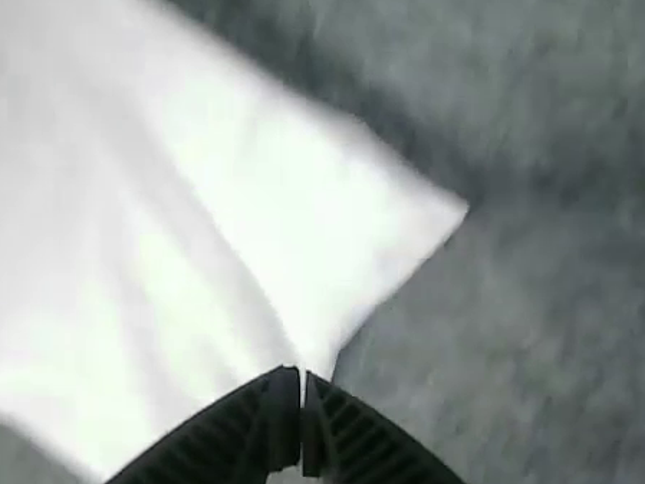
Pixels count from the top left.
the white shirt at (85, 196) range from camera: 20.3 cm
distance between the white shirt at (85, 196) and the point at (145, 150): 2.5 cm
estimated 3D distance, the point at (174, 397) to the point at (230, 366): 2.3 cm
closest between the point at (230, 366) and the point at (35, 71): the point at (35, 71)
depth of the point at (174, 397): 22.5 cm
the point at (145, 150) z-depth: 19.7 cm
estimated depth of the point at (608, 305): 21.1 cm
